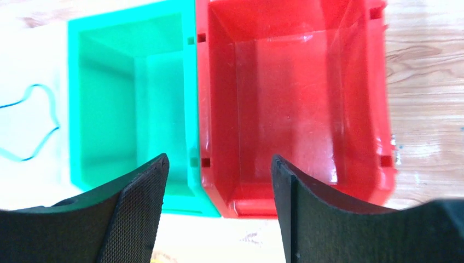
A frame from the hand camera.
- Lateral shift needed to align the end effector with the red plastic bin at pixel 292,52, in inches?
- 2.6 in right
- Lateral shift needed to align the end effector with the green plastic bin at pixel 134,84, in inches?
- 4.1 in left
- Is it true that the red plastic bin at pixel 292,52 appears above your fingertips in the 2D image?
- yes
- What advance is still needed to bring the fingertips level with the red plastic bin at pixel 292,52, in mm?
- 122 mm
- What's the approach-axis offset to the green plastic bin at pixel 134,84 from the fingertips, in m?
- 0.133 m
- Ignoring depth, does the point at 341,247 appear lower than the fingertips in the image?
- yes
